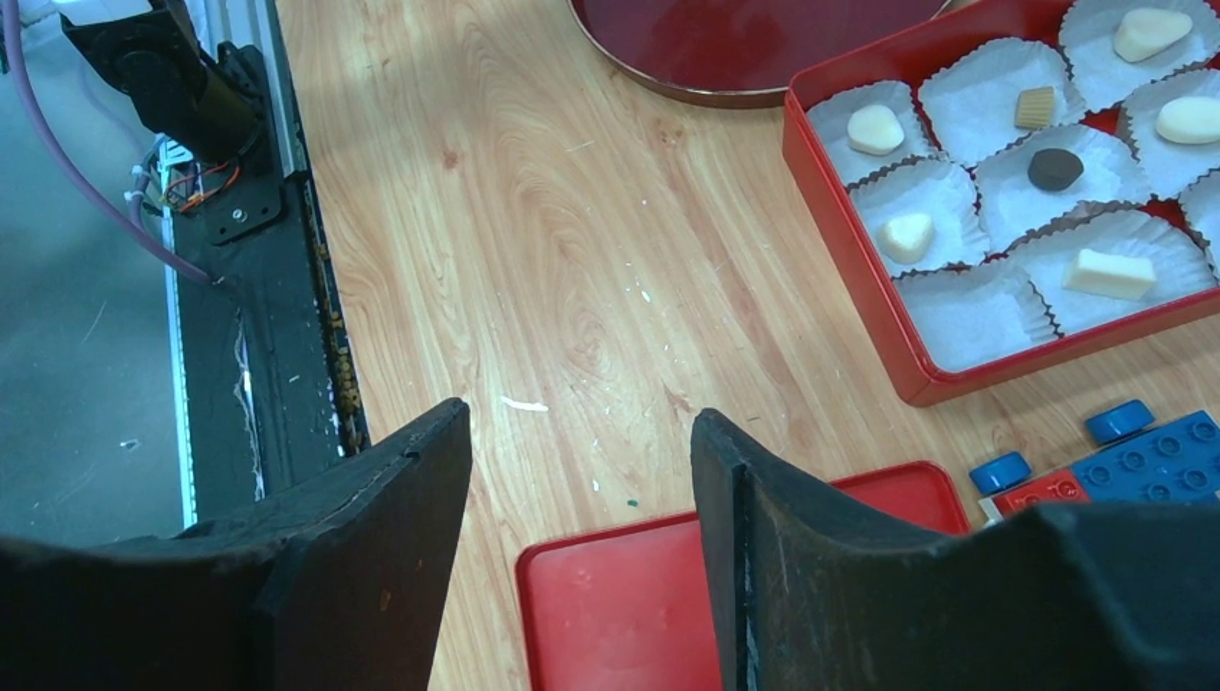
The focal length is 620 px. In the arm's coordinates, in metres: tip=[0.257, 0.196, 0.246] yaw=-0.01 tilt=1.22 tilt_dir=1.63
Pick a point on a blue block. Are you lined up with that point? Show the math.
Blue block: pixel (1158, 467)
Where the gripper would land if lowered straight down: (670, 502)
Offset right in the image ~ 0.225 m
Offset up in the image ~ 0.005 m
Image right, in the arm's axes = (cos(yaw), sin(yaw)) = (cos(-0.01), sin(-0.01)) = (1.000, -0.010)
Image up, in the arm's axes = (-sin(yaw), cos(yaw)) = (0.010, 1.000)
Move = offset right * image right + offset up * image up = 0.225 * (1.000, -0.010) + 0.005 * (0.010, 1.000) = (0.225, 0.003) m
New position = tip + move = (0.257, 0.196) + (0.225, 0.003) = (0.482, 0.199) m
Distance to move = sqrt(0.225**2 + 0.003**2) = 0.225 m
Lined up (within 0.02 m)? 0.225 >= 0.02, so no
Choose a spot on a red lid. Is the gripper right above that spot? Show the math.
Red lid: pixel (616, 605)
Where the gripper would land if lowered straight down: (670, 502)
Offset right in the image ~ -0.033 m
Offset up in the image ~ -0.057 m
Image right, in the arm's axes = (cos(yaw), sin(yaw)) = (cos(-0.01), sin(-0.01)) = (1.000, -0.010)
Image up, in the arm's axes = (-sin(yaw), cos(yaw)) = (0.010, 1.000)
Move = offset right * image right + offset up * image up = -0.033 * (1.000, -0.010) + (-0.057) * (0.010, 1.000) = (-0.034, -0.057) m
New position = tip + move = (0.257, 0.196) + (-0.034, -0.057) = (0.223, 0.139) m
Distance to move = sqrt((-0.034)**2 + (-0.057)**2) = 0.066 m
Lined up (within 0.02 m)? 0.066 >= 0.02, so no
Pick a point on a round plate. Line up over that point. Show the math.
Round plate: pixel (714, 51)
Where the gripper would land if lowered straight down: (670, 502)
Offset right in the image ~ 0.046 m
Offset up in the image ~ 0.316 m
Image right, in the arm's axes = (cos(yaw), sin(yaw)) = (cos(-0.01), sin(-0.01)) = (1.000, -0.010)
Image up, in the arm's axes = (-sin(yaw), cos(yaw)) = (0.010, 1.000)
Move = offset right * image right + offset up * image up = 0.046 * (1.000, -0.010) + 0.316 * (0.010, 1.000) = (0.049, 0.316) m
New position = tip + move = (0.257, 0.196) + (0.049, 0.316) = (0.306, 0.512) m
Distance to move = sqrt(0.049**2 + 0.316**2) = 0.320 m
Lined up before moving (within 0.02 m)? 0.320 >= 0.02, so no
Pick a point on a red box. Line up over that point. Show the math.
Red box: pixel (925, 49)
Where the gripper would land if lowered straight down: (670, 502)
Offset right in the image ~ 0.170 m
Offset up in the image ~ 0.260 m
Image right, in the arm's axes = (cos(yaw), sin(yaw)) = (cos(-0.01), sin(-0.01)) = (1.000, -0.010)
Image up, in the arm's axes = (-sin(yaw), cos(yaw)) = (0.010, 1.000)
Move = offset right * image right + offset up * image up = 0.170 * (1.000, -0.010) + 0.260 * (0.010, 1.000) = (0.173, 0.258) m
New position = tip + move = (0.257, 0.196) + (0.173, 0.258) = (0.430, 0.454) m
Distance to move = sqrt(0.173**2 + 0.258**2) = 0.311 m
Lined up before moving (within 0.02 m)? 0.311 >= 0.02, so no
